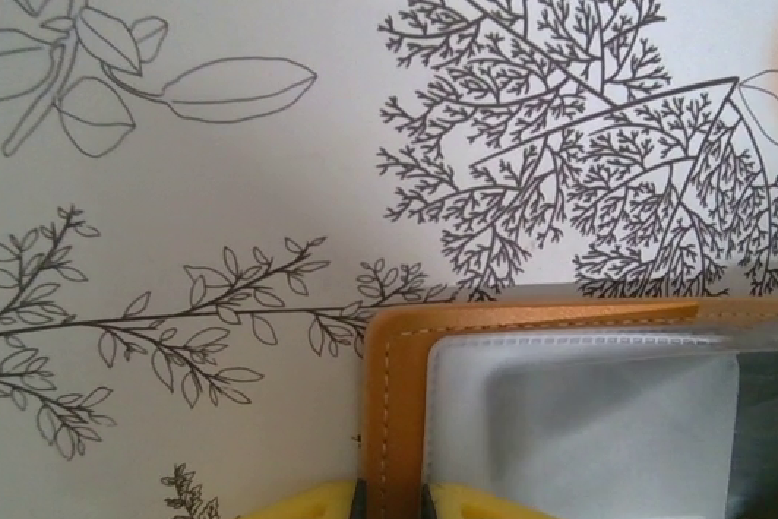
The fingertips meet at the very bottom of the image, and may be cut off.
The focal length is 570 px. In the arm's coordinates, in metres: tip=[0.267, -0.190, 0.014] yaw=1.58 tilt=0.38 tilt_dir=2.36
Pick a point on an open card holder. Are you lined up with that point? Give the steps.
Open card holder: at (401, 388)
Where the gripper would land: (394, 507)
Error right in the picture ≈ 0.001 m
Error up in the picture ≈ 0.021 m
Picture right, in the arm's axes = (cos(yaw), sin(yaw)) = (cos(1.58), sin(1.58)) = (-0.009, 1.000)
Picture up, in the arm's axes = (-sin(yaw), cos(yaw)) = (-1.000, -0.009)
Move = error right * picture right + error up * picture up = 0.001 * (-0.009, 1.000) + 0.021 * (-1.000, -0.009) = (-0.021, 0.001) m
Goal = tip + move = (0.267, -0.190) + (-0.021, 0.001) = (0.246, -0.189) m
Distance to move = sqrt((-0.021)^2 + 0.001^2) = 0.021 m
Lined up (within 0.02 m)? 0.021 >= 0.02, so no
